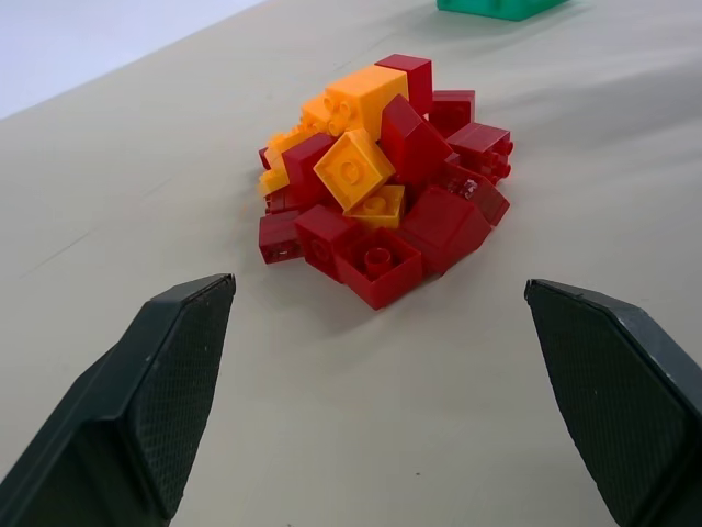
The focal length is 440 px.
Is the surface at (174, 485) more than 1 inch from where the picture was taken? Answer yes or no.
yes
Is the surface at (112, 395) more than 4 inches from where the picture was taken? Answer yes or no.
no
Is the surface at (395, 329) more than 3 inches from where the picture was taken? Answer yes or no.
yes
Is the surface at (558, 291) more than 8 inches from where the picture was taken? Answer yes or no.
no
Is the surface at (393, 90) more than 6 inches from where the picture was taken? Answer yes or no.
yes
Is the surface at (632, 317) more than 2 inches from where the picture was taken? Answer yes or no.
yes
